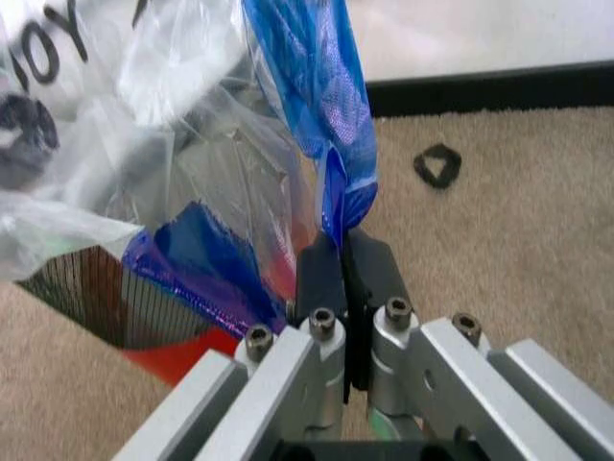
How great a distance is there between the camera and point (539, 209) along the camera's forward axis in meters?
0.378

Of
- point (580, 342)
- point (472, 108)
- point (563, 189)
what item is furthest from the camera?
point (472, 108)

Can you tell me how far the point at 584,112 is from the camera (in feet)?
1.435

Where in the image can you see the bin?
(97, 288)

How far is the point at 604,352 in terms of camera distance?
0.935 ft

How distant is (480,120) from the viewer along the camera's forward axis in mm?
470

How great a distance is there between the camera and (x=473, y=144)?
1.484 feet

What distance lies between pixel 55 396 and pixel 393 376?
0.472 m

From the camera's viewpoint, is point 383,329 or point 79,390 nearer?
point 383,329

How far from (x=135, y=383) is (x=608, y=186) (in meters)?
0.602

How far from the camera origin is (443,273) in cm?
36.2

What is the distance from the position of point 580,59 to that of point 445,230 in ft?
0.844

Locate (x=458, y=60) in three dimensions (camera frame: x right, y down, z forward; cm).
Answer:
(22.1, -18.5, 44.4)

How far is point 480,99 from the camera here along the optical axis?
466 millimetres

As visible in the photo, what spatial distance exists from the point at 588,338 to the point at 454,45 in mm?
312

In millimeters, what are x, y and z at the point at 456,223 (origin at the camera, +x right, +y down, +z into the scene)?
(193, -8, 393)

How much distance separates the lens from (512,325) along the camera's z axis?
315 millimetres

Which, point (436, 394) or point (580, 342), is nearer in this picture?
point (436, 394)
